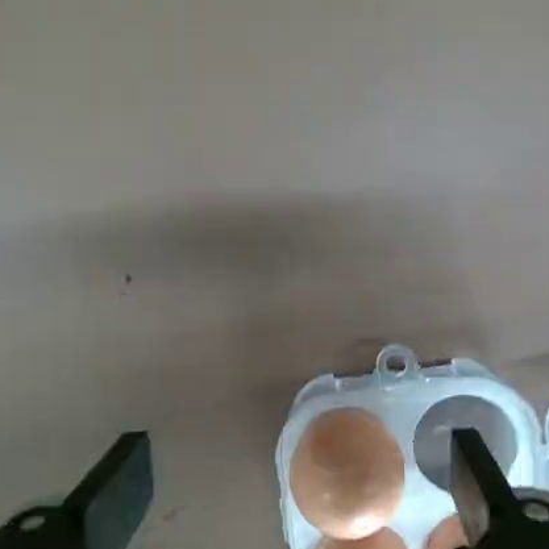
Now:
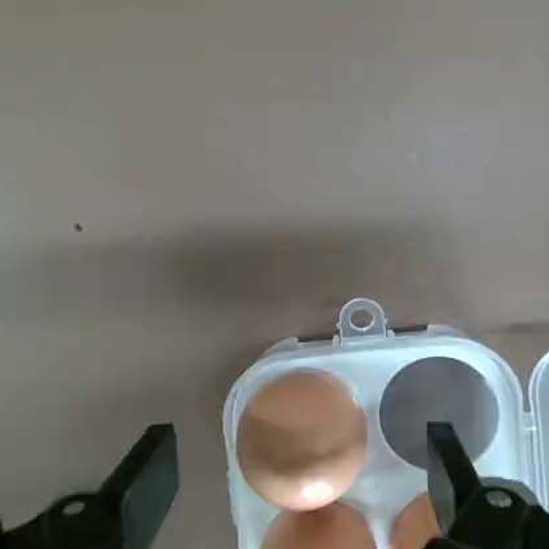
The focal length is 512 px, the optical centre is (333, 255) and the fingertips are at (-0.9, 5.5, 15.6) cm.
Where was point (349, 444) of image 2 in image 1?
[388, 478]
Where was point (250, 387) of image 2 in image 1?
[297, 426]
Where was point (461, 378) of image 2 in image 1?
[484, 413]
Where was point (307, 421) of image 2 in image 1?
[349, 456]
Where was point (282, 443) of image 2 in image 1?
[328, 476]
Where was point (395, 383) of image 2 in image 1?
[426, 419]
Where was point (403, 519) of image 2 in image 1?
[435, 537]
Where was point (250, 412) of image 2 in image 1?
[299, 450]
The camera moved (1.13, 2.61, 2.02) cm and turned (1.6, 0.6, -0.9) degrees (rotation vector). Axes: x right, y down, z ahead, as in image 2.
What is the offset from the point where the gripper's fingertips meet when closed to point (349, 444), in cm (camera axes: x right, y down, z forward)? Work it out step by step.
Match in image 1: (388, 478)
Lens distortion: small
Without the rotation = (388, 478) rotated by (-1.6, -0.6, 0.9) degrees = (380, 496)
Shift in y = 496 - 444 = 52 px
Pixels from centre = 496 - 255 = 241 px
Depth = (focal length * move down - pixels from centre * move ahead) / shift = (512 * 2.61 - 241 * 2.02) / 52 = (1336.32 - 486.82) / 52 = 849.5 / 52 = 16.3 cm
Right of the camera = (x - centre x) * depth / focal length = (349 - 333) * 16.3 / 512 = 0.5 cm
Down from the camera = (y - centre y) * depth / focal length = (444 - 255) * 16.3 / 512 = 6.0 cm
From the fingertips = (right, down, depth) - fingertips = (0.5, 6.0, 16.3) - (-0.9, 5.5, 15.6) = (1.4, 0.5, 0.7) cm
If I closed now, would that point be between the fingertips? maybe
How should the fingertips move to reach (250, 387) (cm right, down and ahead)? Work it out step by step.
Match in image 1: (297, 426)
Lens distortion: small
Without the rotation = (297, 426) rotated by (-1.6, -0.6, 0.9) degrees = (288, 442)
Shift in y = 442 - 387 = 55 px
Pixels from centre = 442 - 255 = 187 px
Depth = (focal length * move down - pixels from centre * move ahead) / shift = (512 * 2.61 - 187 * 2.02) / 55 = (1336.32 - 377.74) / 55 = 958.58 / 55 = 17.4 cm
Right of the camera = (x - centre x) * depth / focal length = (250 - 333) * 17.4 / 512 = -2.8 cm
Down from the camera = (y - centre y) * depth / focal length = (387 - 255) * 17.4 / 512 = 4.5 cm
From the fingertips = (right, down, depth) - fingertips = (-2.8, 4.5, 17.4) - (-0.9, 5.5, 15.6) = (-1.9, -1.0, 1.8) cm
If I closed now, would that point be between the fingertips? no
